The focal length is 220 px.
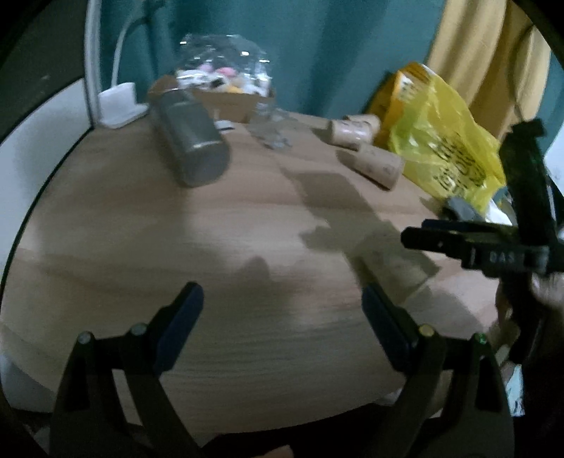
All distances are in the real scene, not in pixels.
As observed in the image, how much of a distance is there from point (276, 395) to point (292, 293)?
100 millimetres

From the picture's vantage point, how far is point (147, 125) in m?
0.34

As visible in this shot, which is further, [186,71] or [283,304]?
[186,71]

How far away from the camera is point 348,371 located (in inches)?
6.47

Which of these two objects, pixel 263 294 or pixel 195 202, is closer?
pixel 263 294

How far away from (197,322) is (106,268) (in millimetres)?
114

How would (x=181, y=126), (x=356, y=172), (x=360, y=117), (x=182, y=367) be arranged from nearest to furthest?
(x=182, y=367)
(x=181, y=126)
(x=356, y=172)
(x=360, y=117)

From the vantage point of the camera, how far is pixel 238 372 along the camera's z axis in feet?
0.48

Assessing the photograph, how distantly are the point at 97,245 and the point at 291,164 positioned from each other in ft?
1.00

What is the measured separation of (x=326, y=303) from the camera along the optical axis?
206mm

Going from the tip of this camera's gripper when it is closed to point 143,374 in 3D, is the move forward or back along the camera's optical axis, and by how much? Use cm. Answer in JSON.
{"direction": "back", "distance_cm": 8.2}

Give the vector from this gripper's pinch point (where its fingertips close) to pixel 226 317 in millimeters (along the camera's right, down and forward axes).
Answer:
(-48, 44, 45)

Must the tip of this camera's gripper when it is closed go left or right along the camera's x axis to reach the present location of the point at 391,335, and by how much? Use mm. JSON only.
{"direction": "right", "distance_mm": 48}

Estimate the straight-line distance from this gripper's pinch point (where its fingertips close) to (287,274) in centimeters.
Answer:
8.8

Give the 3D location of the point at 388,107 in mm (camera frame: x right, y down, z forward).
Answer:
(267, -300, 427)

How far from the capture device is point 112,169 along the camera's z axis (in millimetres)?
249

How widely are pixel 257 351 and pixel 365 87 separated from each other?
600mm

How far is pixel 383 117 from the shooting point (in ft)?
1.50

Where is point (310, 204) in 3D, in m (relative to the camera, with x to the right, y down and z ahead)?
(0.040, -0.033, 0.292)

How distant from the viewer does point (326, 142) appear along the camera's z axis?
1.425 feet

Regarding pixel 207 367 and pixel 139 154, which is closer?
pixel 207 367

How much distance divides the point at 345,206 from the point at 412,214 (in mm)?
150

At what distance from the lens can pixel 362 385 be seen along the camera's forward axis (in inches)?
6.14

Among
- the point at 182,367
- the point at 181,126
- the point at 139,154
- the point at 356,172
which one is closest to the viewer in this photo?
the point at 182,367

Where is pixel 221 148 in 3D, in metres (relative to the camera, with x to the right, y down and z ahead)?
(-0.069, -0.094, 0.234)

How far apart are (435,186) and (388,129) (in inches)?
7.37

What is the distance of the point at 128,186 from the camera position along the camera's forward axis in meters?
0.24
